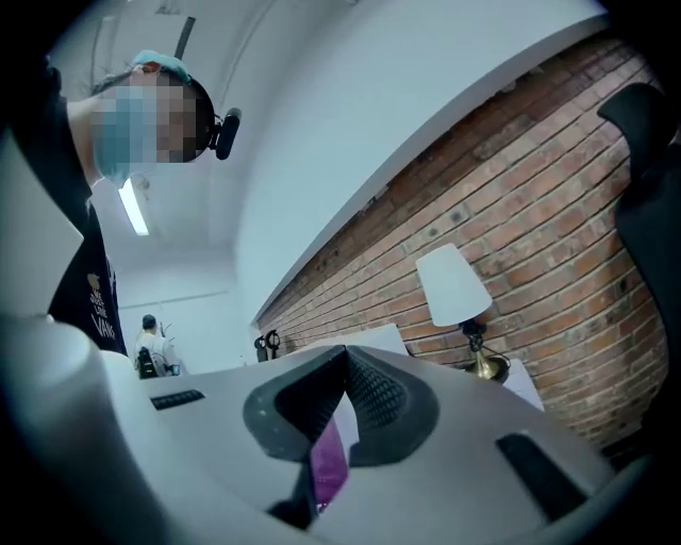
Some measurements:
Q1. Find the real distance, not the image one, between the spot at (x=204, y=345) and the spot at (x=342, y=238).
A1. 2.749 meters or so.

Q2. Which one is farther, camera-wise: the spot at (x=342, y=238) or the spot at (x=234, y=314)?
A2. Looks like the spot at (x=234, y=314).

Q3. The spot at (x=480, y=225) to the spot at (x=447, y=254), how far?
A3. Estimated: 0.177 meters.

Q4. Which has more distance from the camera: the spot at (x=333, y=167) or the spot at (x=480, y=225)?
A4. The spot at (x=333, y=167), it's more distant.

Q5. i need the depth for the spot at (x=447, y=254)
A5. The camera is 0.339 meters from the spot at (x=447, y=254).

